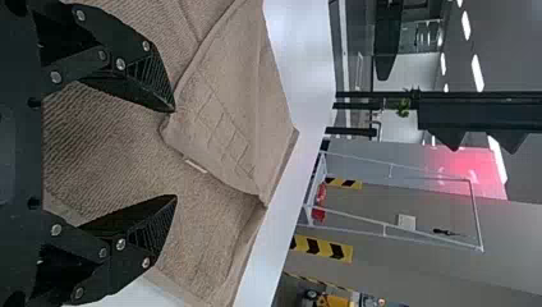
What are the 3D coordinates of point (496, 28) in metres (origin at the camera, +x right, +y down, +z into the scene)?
(3.652, -2.037, 4.538)

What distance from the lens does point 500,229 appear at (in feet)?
6.328

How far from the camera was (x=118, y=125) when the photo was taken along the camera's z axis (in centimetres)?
18.9

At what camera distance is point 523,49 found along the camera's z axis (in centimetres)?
385.8

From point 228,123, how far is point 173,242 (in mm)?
132

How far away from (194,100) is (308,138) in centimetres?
43.0

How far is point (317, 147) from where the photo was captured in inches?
28.70

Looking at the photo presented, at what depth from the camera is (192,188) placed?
26.4 cm

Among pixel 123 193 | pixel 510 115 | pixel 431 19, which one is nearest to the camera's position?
pixel 123 193

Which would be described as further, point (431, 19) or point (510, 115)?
point (431, 19)

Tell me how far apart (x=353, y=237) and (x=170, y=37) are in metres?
2.161

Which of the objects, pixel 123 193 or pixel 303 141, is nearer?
pixel 123 193

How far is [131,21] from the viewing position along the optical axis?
0.628ft

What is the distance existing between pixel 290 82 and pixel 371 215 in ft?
6.487

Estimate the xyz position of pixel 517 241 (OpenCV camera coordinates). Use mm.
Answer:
(1632, 599, 1858)

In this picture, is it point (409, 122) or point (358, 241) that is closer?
point (358, 241)

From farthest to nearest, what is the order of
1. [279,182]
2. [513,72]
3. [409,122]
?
[409,122] → [513,72] → [279,182]

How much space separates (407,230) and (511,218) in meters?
0.724

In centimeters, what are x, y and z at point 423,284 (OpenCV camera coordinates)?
(109.0, 97.0, 201.8)

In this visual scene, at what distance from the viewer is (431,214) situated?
2130 millimetres

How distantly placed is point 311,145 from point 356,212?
1783 millimetres

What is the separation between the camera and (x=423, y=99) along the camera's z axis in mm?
1951

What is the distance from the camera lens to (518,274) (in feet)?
5.662
